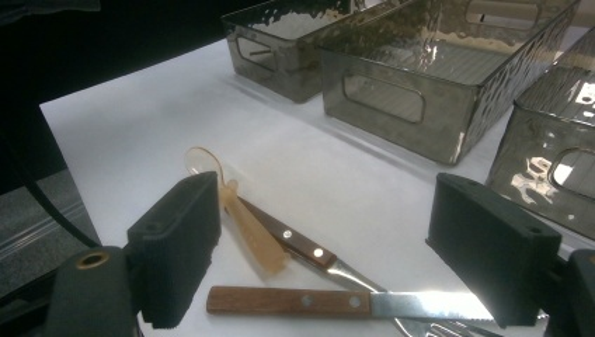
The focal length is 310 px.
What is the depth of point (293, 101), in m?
0.37
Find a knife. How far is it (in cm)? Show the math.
Pixel: (434, 305)
Edge pixels: (349, 291), (349, 316)
Apparent span = 316 − 291 = 25 px
Physical span ≈ 1.3 cm
Distance = focal length × physical span ÷ apparent span = 310 × 1.3 ÷ 25 = 16.1 cm
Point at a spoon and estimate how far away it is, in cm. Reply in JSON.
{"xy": [201, 160], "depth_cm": 30.3}
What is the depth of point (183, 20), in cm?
117.2
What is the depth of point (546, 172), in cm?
19.2
